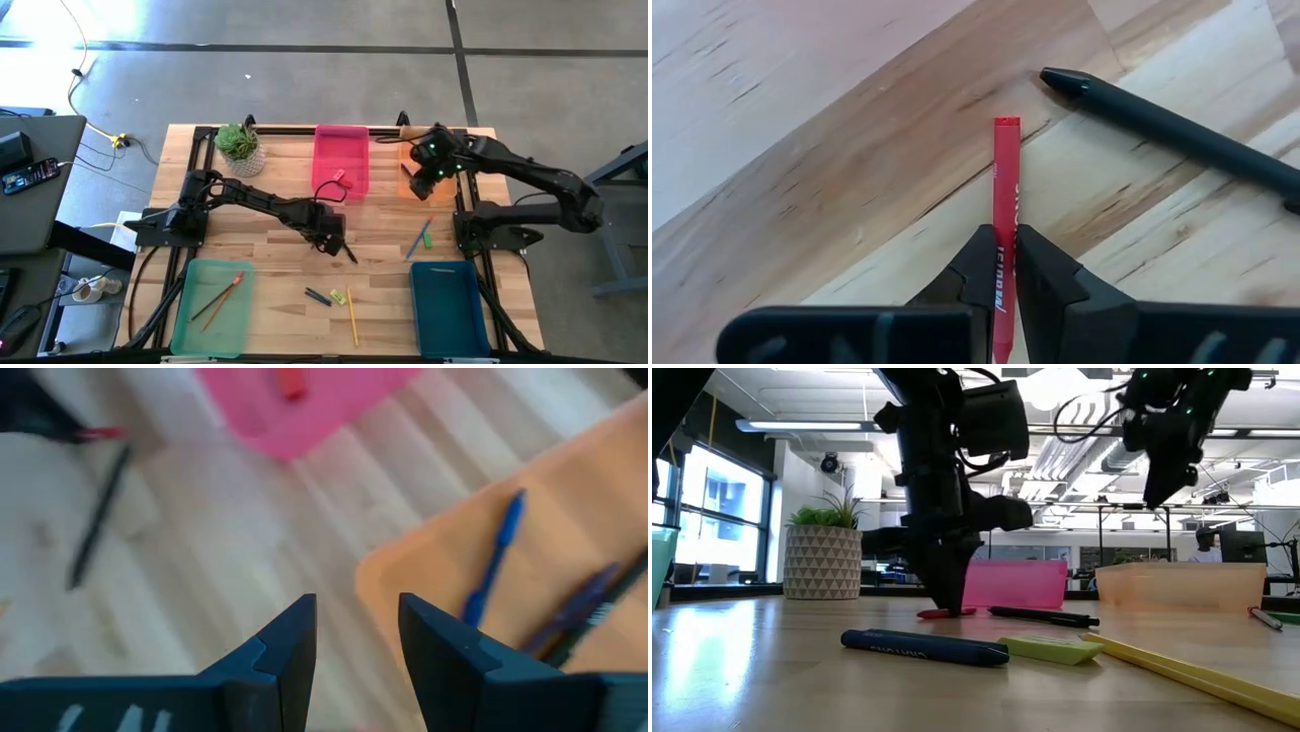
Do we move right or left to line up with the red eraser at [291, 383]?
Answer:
left
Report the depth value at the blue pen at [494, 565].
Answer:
0.242 m
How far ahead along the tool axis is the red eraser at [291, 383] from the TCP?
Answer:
0.214 m
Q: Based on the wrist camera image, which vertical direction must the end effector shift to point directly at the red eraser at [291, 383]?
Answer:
up
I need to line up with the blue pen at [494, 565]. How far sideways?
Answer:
right by 0.110 m
